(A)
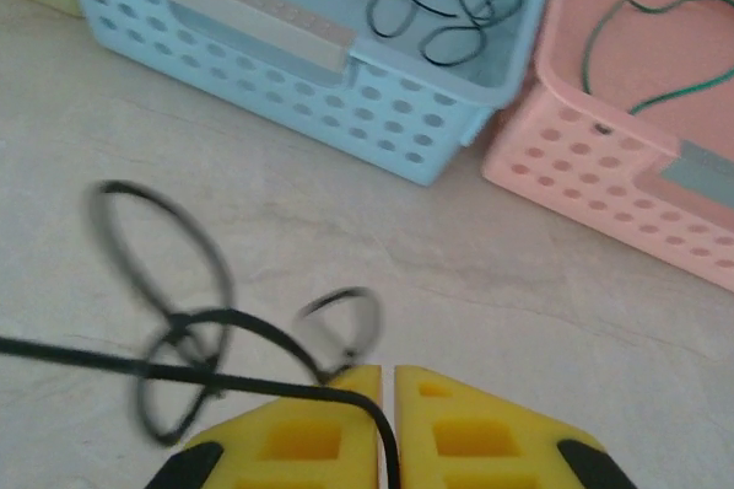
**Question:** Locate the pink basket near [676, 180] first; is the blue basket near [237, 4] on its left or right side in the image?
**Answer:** left

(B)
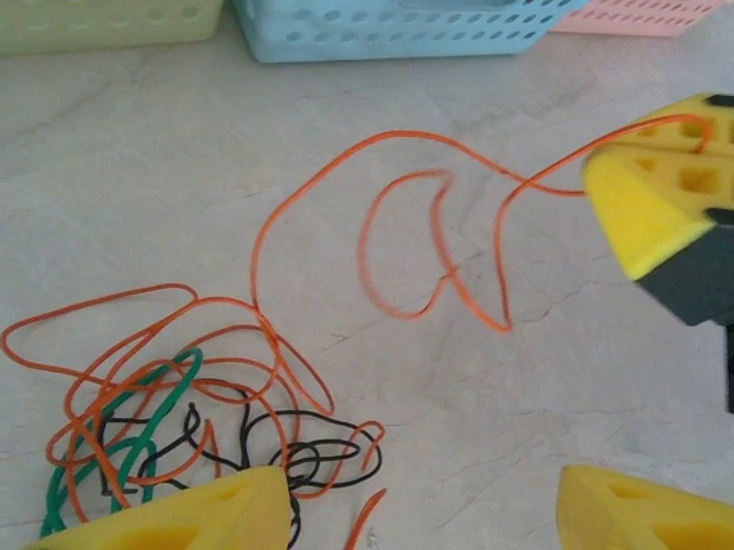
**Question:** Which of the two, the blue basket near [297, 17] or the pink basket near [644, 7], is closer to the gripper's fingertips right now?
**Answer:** blue basket

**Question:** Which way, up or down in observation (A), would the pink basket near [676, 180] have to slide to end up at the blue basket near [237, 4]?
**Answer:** up

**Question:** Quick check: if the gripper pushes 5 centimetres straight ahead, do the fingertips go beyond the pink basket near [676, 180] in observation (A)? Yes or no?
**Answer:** No

